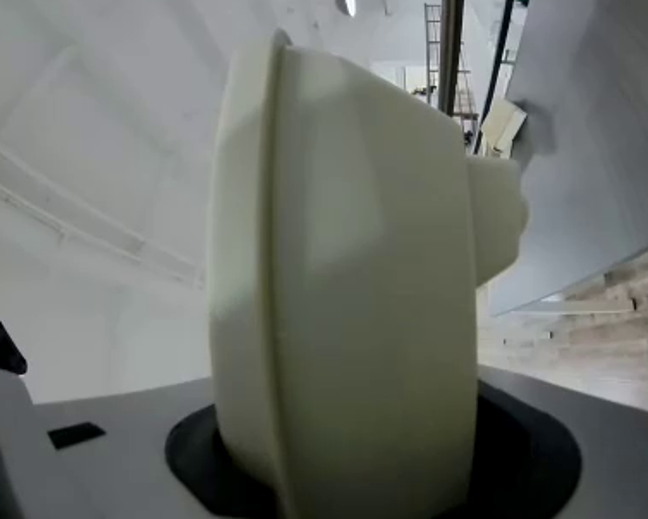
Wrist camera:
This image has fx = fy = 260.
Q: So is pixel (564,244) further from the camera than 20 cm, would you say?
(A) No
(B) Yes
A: (B)
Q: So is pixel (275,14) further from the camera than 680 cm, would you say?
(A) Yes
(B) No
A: (B)
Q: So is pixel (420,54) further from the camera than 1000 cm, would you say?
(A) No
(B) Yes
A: (A)
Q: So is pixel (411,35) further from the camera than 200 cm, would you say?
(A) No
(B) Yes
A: (B)
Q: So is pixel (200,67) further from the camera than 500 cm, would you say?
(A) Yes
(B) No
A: (B)
